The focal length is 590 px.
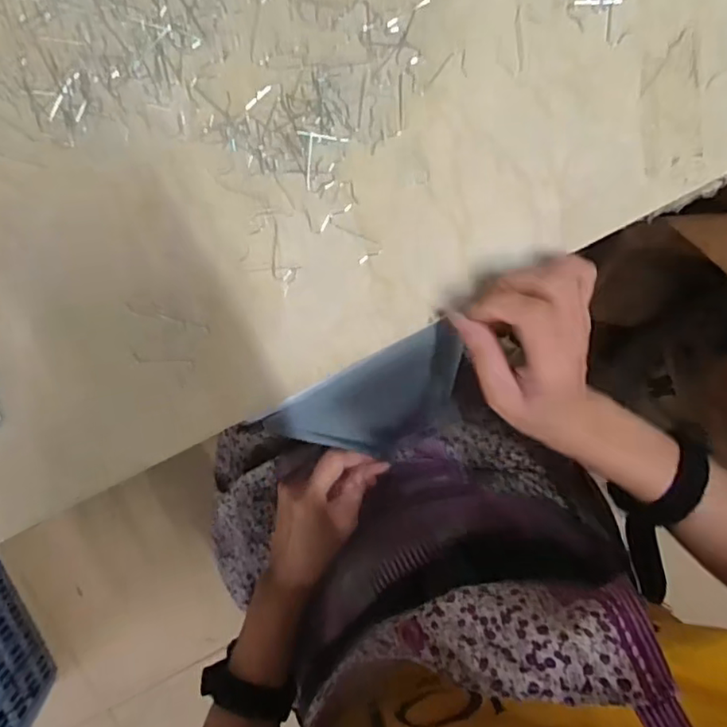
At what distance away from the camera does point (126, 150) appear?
33.5cm

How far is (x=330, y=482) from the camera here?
432 mm

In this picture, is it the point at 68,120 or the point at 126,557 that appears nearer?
the point at 68,120

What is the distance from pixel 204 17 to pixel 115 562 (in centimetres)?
99.6

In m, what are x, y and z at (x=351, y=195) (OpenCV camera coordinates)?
(-0.007, -0.098, 0.347)

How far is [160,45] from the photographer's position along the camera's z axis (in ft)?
1.09

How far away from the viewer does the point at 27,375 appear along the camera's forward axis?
348 mm

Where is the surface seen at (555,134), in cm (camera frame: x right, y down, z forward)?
(11.3, -13.4, 34.8)

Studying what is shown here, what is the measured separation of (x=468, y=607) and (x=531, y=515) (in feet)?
0.55

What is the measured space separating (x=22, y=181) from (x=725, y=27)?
0.41 meters

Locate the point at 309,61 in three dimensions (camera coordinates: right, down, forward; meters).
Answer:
(-0.031, -0.172, 0.338)

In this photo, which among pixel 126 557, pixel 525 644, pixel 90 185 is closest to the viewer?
pixel 525 644

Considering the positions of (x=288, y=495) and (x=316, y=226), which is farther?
(x=288, y=495)

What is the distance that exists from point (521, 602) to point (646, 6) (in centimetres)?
34.1

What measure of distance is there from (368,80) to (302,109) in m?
0.04

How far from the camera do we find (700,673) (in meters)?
0.27

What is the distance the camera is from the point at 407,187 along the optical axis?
0.35m

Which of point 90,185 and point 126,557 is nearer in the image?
point 90,185

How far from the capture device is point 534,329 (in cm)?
31.1

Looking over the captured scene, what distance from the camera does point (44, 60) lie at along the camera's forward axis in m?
0.33

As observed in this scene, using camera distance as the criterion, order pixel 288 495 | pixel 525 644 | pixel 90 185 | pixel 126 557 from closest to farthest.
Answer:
pixel 525 644 → pixel 90 185 → pixel 288 495 → pixel 126 557

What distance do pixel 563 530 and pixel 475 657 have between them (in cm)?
20.5

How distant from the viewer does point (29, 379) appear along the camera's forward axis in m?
0.35
